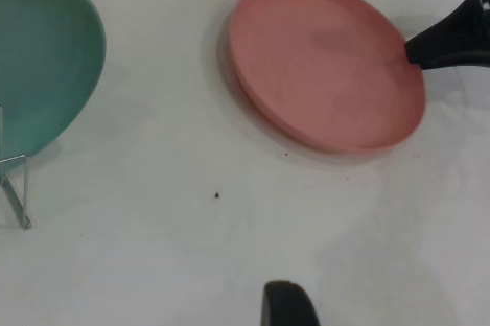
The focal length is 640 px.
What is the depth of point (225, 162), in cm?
52.2
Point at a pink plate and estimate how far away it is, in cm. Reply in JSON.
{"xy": [321, 64], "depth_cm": 60.8}
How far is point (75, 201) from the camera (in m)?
0.463
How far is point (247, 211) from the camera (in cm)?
50.4
